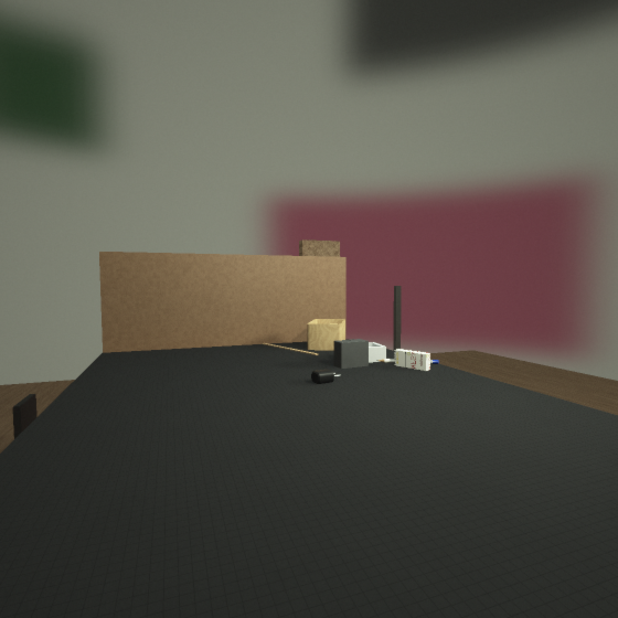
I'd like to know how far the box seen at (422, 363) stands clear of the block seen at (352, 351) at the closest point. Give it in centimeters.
6.2 centimetres

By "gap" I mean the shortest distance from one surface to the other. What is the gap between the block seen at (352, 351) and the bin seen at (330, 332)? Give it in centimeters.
19.0 centimetres

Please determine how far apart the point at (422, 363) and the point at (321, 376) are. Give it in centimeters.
26.1 centimetres

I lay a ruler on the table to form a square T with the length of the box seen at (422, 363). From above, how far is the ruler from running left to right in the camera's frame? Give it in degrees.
43 degrees

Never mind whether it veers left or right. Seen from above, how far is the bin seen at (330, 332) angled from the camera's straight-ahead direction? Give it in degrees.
9 degrees

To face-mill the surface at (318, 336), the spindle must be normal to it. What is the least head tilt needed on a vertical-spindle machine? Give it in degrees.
90 degrees

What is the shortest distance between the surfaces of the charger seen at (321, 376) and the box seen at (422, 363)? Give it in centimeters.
20.0 centimetres

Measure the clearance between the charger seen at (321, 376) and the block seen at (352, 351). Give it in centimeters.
10.1 centimetres

